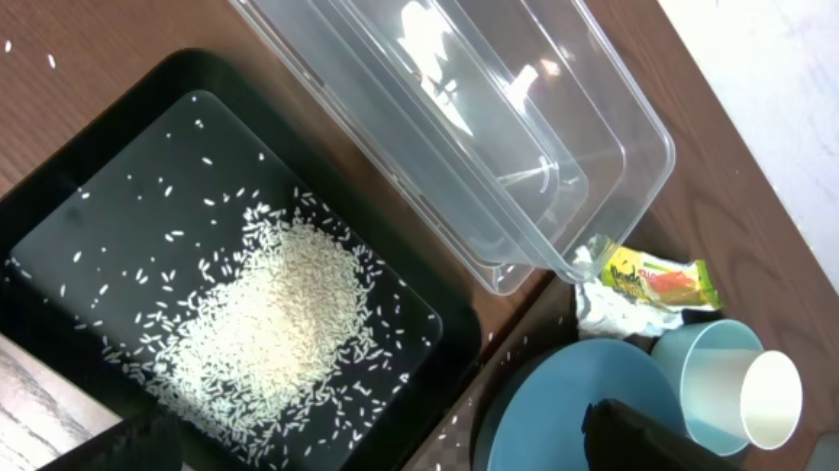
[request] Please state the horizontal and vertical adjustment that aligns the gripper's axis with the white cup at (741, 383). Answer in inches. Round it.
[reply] Right: 11 in / down: 7 in.
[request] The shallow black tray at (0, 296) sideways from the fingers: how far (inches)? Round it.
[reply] Left: 8 in.
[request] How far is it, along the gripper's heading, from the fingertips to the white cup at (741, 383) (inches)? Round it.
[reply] 8 in.
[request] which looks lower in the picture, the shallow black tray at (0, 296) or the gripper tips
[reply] The gripper tips.
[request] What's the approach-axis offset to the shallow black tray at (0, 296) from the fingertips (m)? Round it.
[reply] 0.15 m.
